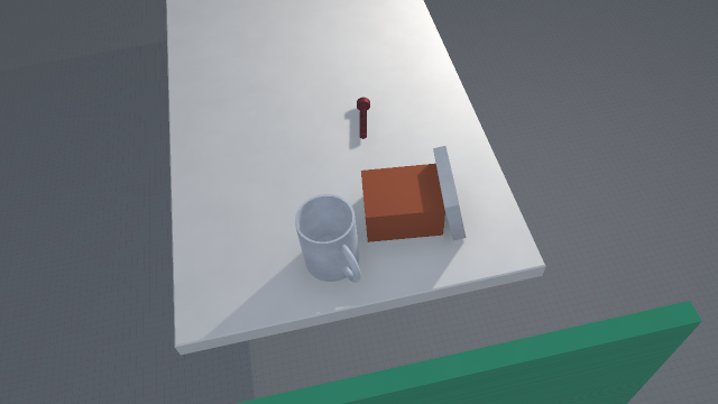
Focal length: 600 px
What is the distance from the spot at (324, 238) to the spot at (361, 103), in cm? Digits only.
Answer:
26.3
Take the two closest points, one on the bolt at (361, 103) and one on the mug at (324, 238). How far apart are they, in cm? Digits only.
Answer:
18.3
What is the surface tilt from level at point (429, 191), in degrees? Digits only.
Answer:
0
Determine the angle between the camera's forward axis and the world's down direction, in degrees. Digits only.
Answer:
37
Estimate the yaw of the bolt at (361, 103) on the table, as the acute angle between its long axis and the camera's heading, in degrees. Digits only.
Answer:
5
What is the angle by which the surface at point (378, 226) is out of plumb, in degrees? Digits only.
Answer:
0
